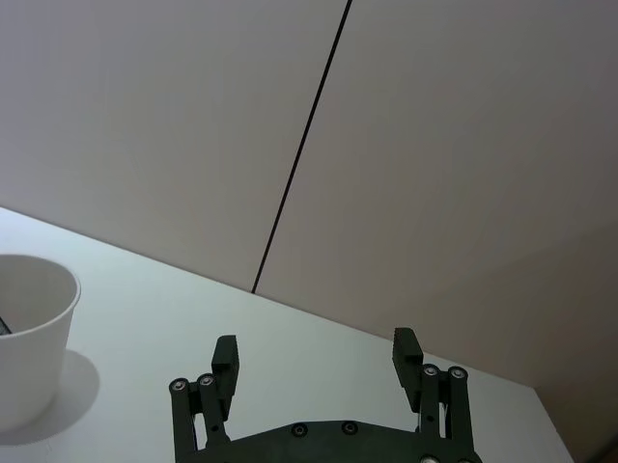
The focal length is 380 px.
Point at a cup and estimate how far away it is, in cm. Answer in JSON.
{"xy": [40, 291], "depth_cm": 30.0}
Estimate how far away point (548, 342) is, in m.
0.517
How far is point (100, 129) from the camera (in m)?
0.450
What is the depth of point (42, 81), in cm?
43.1
